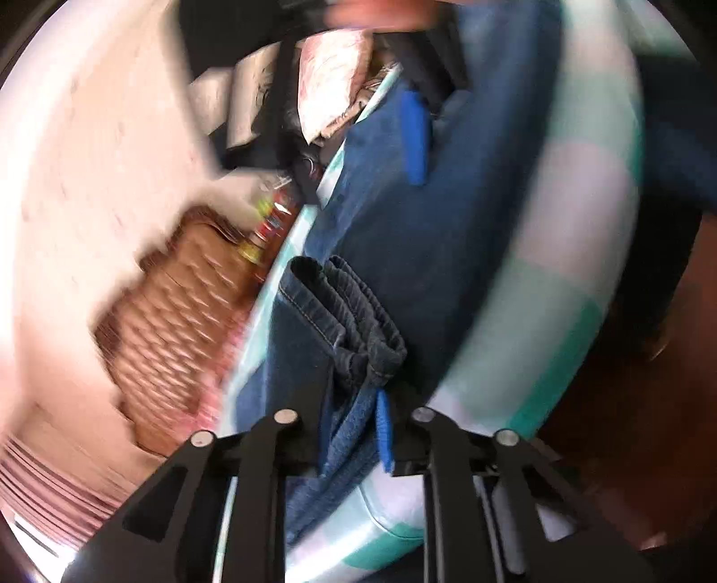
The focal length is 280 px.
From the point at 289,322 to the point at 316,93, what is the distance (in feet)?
3.066

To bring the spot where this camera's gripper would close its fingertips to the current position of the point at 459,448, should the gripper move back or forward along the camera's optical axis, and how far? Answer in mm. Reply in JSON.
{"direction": "back", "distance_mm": 70}

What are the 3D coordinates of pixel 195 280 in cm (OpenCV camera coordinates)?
(-93.5, -7.8, 137.0)

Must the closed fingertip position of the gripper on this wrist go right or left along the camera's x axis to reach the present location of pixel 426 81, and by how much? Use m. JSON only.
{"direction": "right", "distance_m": 0.031}

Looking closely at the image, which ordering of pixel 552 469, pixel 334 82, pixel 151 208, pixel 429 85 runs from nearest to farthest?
pixel 552 469, pixel 429 85, pixel 334 82, pixel 151 208

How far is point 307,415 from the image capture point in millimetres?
79

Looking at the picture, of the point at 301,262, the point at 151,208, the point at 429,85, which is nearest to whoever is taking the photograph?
the point at 429,85

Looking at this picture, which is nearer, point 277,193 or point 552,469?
point 552,469

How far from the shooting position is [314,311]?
12.8 centimetres

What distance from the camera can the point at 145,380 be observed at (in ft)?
4.715

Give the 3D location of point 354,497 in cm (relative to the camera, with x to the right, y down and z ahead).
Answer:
(-0.3, 8.5, 9.4)

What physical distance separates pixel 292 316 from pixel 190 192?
1598 millimetres

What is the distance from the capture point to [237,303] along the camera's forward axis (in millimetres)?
1482

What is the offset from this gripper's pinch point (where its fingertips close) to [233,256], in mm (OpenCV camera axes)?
(-689, -243, 1259)

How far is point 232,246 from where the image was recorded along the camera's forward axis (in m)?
1.374

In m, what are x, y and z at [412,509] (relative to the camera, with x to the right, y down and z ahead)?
(0.017, 0.069, 0.068)

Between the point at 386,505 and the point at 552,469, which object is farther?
the point at 386,505

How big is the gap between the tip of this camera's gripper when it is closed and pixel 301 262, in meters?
0.064

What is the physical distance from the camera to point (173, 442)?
167.2 centimetres

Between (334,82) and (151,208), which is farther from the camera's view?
(151,208)

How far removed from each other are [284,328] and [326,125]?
3.380ft

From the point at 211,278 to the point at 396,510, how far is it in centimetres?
157.8

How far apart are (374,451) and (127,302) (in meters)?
1.860

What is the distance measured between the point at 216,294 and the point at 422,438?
1.602 metres

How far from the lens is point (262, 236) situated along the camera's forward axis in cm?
132.6

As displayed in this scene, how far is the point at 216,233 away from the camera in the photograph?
1331 millimetres

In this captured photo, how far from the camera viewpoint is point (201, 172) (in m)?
1.268
